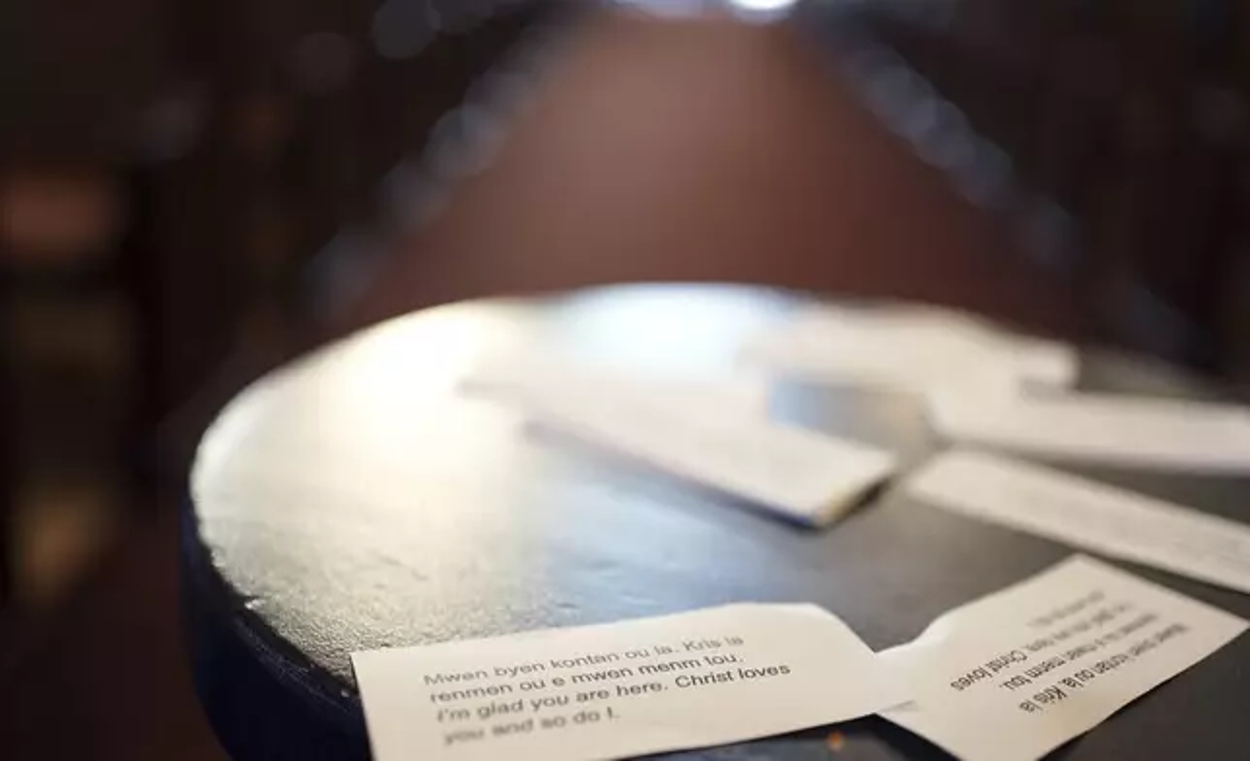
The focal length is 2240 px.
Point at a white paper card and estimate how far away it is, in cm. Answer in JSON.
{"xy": [715, 445], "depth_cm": 46.6}
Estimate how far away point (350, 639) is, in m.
0.381
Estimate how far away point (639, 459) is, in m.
0.458
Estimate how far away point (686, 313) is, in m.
0.564
